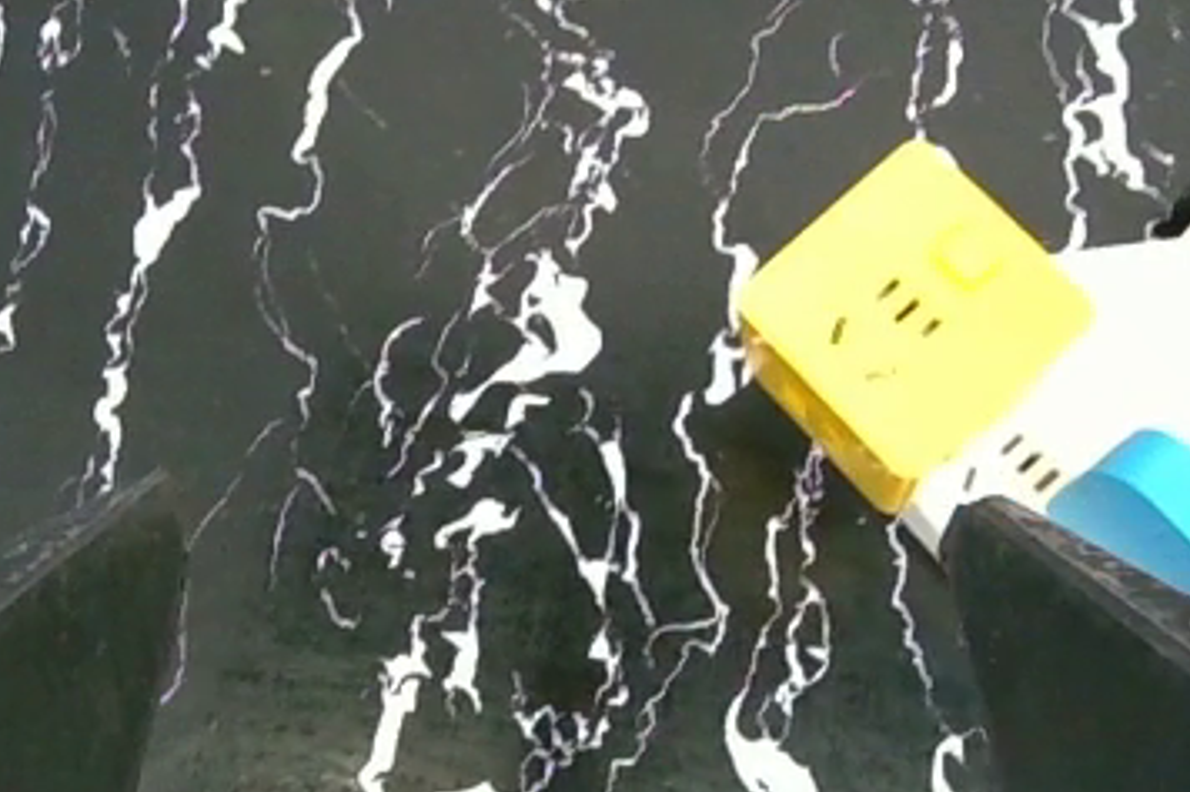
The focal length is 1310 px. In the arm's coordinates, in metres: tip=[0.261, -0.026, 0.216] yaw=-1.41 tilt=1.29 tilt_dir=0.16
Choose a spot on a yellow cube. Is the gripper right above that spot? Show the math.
Yellow cube: pixel (907, 322)
Going straight down, the gripper lands at: (565, 751)
Gap right in the image ≈ 0.073 m
Gap up in the image ≈ 0.081 m
Image right, in the arm's axes = (cos(yaw), sin(yaw)) = (cos(-1.41), sin(-1.41)) = (0.160, -0.987)
Image up, in the arm's axes = (-sin(yaw), cos(yaw)) = (0.987, 0.160)
Move = gap right * image right + gap up * image up = 0.073 * (0.160, -0.987) + 0.081 * (0.987, 0.160) = (0.092, -0.059) m
Target = tip + move = (0.261, -0.026) + (0.092, -0.059) = (0.353, -0.085) m
Distance to move = sqrt(0.092^2 + (-0.059)^2) = 0.109 m
Lined up (within 0.02 m)? 0.109 >= 0.02, so no
